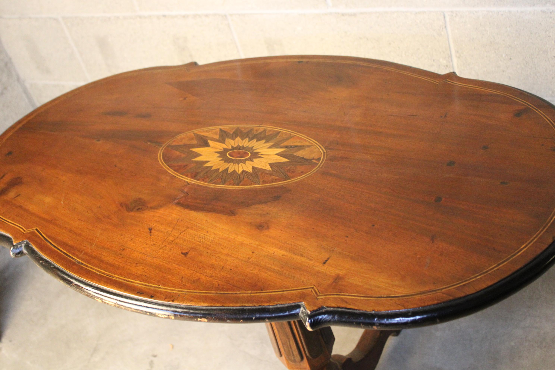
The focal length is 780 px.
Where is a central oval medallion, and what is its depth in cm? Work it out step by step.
Location: (241, 156)
Edges: (158, 156), (324, 156)
Apparent size = 324 - 158 = 166 px
Physical size ≈ 30.0 cm
Distance from the camera = focal length · physical size / apparent size = 780 · 30.0 / 166 = 141.0 cm
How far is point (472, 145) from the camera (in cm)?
133.6
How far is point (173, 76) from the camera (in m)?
1.771
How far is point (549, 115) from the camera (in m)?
1.381
